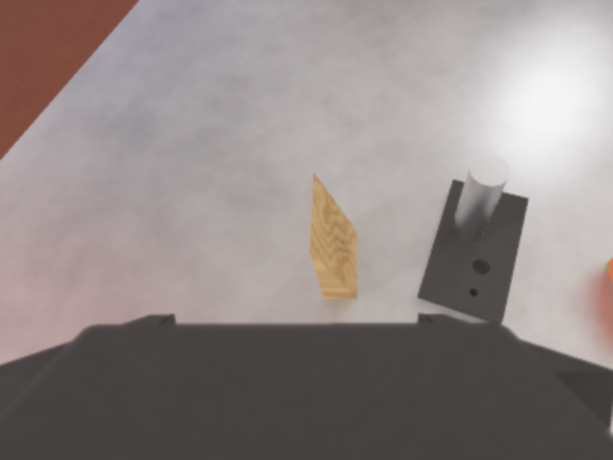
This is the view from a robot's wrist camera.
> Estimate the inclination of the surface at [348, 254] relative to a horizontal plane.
74 degrees
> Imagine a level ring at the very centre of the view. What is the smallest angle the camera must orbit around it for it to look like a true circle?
28 degrees
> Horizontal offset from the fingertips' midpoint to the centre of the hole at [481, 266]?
11.2 cm
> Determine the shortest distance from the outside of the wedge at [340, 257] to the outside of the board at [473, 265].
3.6 cm
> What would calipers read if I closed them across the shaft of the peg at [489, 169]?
1.9 cm
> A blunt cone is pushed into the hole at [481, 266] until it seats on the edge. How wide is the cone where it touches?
1.0 cm
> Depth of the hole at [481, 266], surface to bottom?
0.4 cm
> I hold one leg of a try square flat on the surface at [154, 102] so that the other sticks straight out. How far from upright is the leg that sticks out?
0 degrees
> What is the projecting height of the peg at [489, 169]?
6.6 cm
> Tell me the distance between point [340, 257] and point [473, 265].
8.3 cm
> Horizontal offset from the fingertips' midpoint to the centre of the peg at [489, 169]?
12.6 cm
